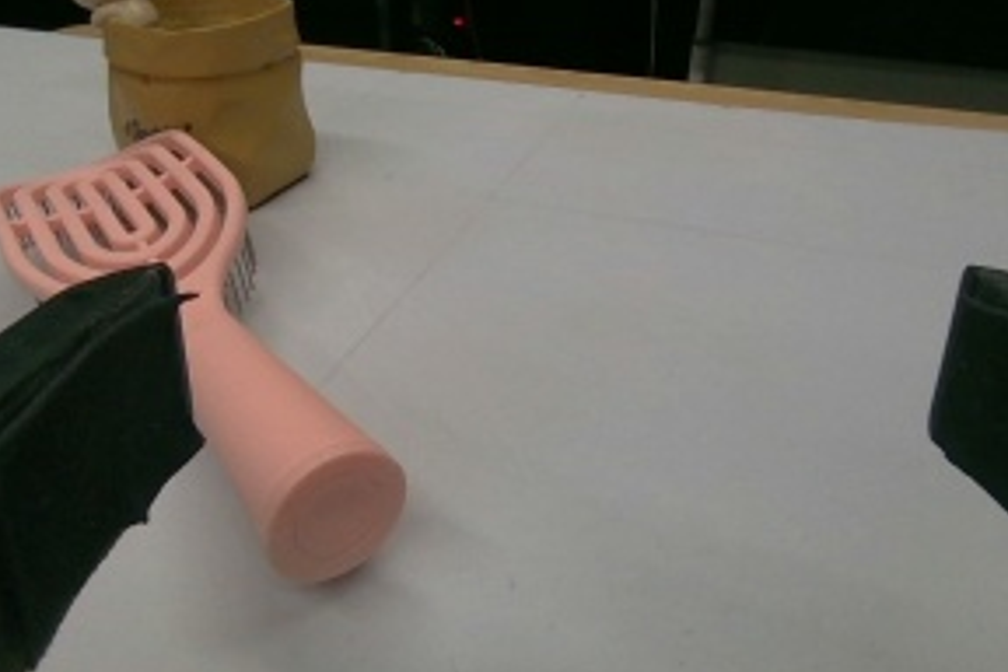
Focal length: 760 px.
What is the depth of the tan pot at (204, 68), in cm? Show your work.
Physical size: about 7.5 cm
Edges: (109, 105), (297, 89)
Size in the image = sqrt((297 - 109)^2 + (105 - 89)^2) = 189 px
Distance = focal length * physical size / size in the image = 760 * 7.5 / 189 = 30.2 cm
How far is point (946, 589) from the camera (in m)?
0.161
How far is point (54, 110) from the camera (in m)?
0.430
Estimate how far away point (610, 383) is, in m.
0.221
